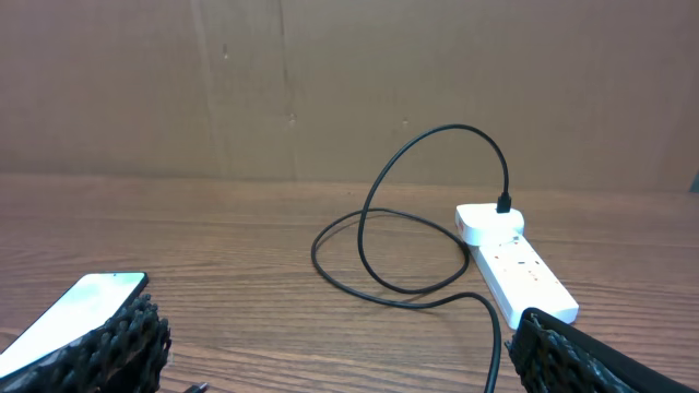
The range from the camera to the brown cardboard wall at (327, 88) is 575 mm.
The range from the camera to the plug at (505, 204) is 404 mm.
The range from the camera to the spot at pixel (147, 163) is 676 mm.
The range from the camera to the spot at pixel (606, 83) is 520 mm.
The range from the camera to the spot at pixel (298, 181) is 647 mm.
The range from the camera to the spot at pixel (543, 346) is 84 mm.
